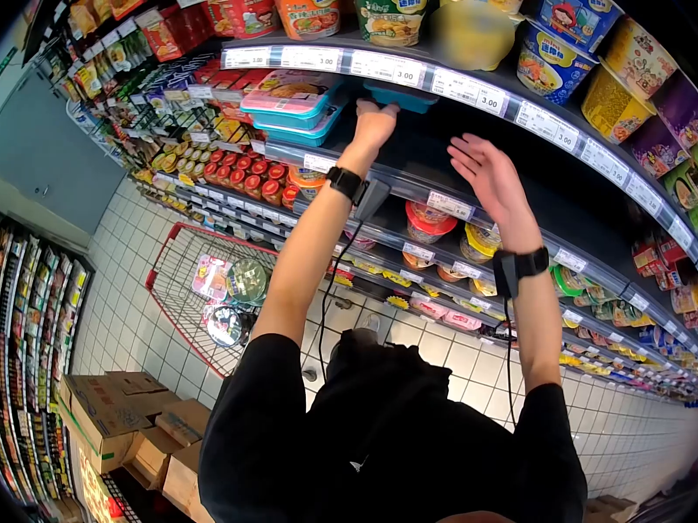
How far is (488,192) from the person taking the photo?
361 millimetres

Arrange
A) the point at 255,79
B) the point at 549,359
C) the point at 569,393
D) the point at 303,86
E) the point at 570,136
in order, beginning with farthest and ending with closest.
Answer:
1. the point at 569,393
2. the point at 255,79
3. the point at 303,86
4. the point at 549,359
5. the point at 570,136

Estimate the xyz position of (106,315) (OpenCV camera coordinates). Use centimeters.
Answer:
(-227.2, 50.3, 171.3)

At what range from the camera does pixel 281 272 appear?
1.229 feet

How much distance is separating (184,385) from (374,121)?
1989mm

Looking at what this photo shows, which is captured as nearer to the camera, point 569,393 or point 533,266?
point 533,266

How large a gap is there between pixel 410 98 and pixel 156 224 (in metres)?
2.376

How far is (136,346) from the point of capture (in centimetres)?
162.7

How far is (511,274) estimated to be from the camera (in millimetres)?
318

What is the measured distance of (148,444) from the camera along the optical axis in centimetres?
81.8

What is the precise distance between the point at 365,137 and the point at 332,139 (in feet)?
0.781

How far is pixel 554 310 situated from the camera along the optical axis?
0.310 m

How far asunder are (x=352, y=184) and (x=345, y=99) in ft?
0.914

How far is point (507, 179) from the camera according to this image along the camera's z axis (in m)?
0.305

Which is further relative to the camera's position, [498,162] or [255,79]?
[255,79]

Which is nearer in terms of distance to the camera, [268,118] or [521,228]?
[521,228]

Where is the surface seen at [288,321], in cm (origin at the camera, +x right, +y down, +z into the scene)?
(-8.3, 8.3, 36.1)

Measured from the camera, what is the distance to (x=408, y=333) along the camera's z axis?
1.633 meters

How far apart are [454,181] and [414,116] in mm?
203

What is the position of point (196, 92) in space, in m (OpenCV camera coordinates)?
(-0.396, -0.437, 0.512)

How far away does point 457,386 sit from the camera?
1.549 metres

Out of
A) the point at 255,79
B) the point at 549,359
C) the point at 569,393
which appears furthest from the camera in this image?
the point at 569,393

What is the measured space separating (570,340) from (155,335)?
2.789 m
